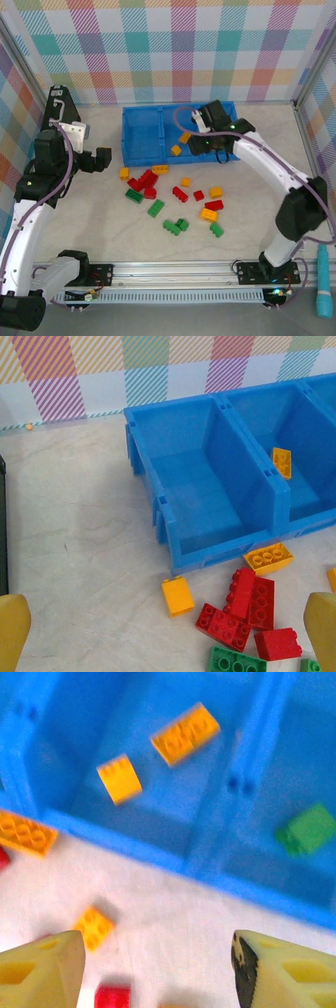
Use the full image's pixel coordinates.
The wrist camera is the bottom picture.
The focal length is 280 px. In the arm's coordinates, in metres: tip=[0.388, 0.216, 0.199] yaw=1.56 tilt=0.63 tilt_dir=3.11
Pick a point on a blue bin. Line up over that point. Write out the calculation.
Blue bin: pixel (215, 856)
Going straight down, the gripper lands at: (154, 906)
Error right in the image ~ 0.043 m
Error up in the image ~ 0.039 m
Image right, in the arm's axes = (cos(yaw), sin(yaw)) = (cos(1.56), sin(1.56)) = (0.011, 1.000)
Image up, in the arm's axes = (-sin(yaw), cos(yaw)) = (-1.000, 0.011)
Move = error right * image right + error up * image up = 0.043 * (0.011, 1.000) + 0.039 * (-1.000, 0.011) = (-0.039, 0.043) m
Goal = tip + move = (0.388, 0.216) + (-0.039, 0.043) = (0.349, 0.259) m
Length of the move = sqrt((-0.039)**2 + 0.043**2) = 0.058 m
Lined up to begin with (within 0.02 m)? 0.058 >= 0.02, so no
